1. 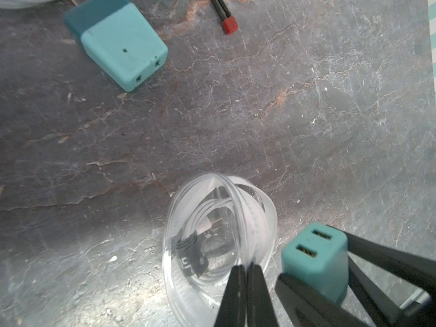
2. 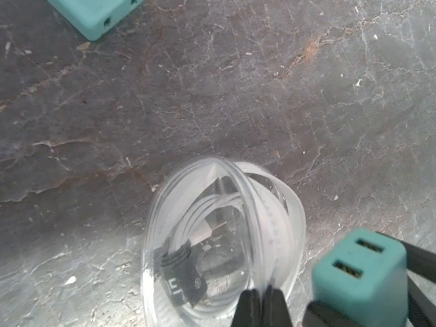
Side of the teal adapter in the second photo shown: right.
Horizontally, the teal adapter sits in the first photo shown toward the right.
